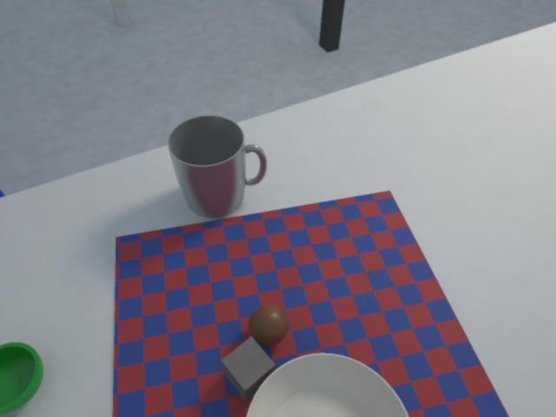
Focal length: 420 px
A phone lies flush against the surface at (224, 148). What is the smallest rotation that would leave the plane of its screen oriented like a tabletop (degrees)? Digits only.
87
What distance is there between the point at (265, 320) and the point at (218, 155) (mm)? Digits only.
256
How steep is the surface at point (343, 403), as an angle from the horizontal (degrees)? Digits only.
0
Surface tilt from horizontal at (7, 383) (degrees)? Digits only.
0
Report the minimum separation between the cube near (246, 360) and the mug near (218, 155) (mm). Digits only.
182
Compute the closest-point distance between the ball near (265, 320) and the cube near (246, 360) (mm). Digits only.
4
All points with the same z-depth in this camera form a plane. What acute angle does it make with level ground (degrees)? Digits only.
39
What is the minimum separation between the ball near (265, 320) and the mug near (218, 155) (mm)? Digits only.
149
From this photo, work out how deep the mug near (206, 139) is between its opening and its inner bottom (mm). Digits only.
98
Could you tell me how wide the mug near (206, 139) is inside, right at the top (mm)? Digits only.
89
